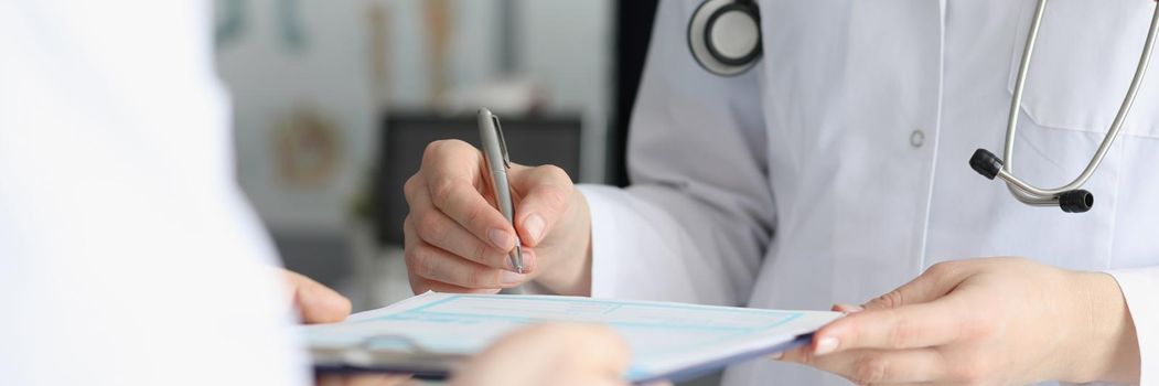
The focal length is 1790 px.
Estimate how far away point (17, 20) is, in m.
0.718
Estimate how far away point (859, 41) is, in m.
1.295
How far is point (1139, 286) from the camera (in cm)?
107.6
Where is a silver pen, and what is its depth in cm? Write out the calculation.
Pixel: (500, 175)
Edge pixels: (484, 108), (521, 272)
Size in pixels = sqrt((521 - 484)**2 + (272 - 108)**2) = 168 px
True size ~ 11.0 cm
Depth = focal length * true size / size in pixels = 1790 * 11.0 / 168 = 117.2 cm
